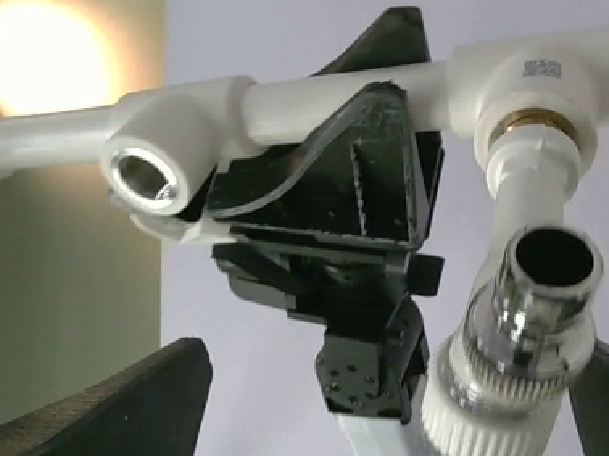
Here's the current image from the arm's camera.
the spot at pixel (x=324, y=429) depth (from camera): 832 mm.
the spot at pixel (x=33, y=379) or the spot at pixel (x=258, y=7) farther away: The spot at pixel (x=33, y=379).
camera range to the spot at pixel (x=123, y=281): 1376 mm.
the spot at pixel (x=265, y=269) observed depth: 382 mm.
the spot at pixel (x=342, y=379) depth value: 394 mm.
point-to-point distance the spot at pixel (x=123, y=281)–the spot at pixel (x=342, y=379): 1059 mm.
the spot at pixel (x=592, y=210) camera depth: 730 mm.
